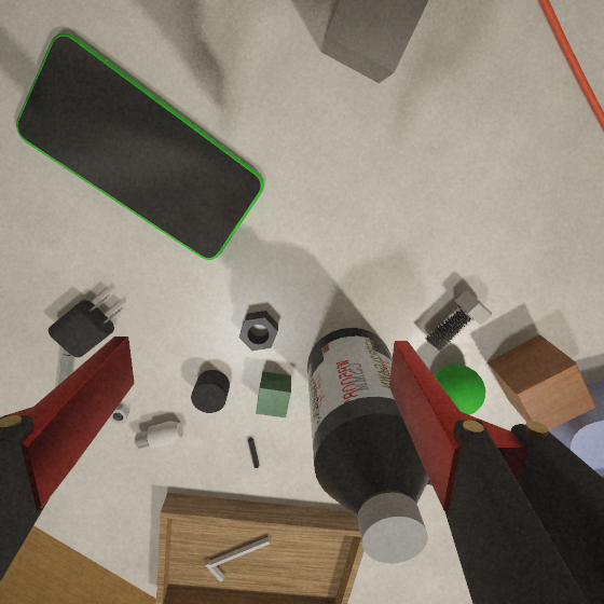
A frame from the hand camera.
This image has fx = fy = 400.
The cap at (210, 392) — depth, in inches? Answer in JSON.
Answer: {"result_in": 12.0}
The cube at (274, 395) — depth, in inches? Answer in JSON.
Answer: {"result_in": 12.0}
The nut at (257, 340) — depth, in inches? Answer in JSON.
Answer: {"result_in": 12.0}
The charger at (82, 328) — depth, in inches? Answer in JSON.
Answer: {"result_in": 11.2}
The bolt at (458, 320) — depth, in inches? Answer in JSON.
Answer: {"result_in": 11.5}
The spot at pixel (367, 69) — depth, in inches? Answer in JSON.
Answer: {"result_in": 9.1}
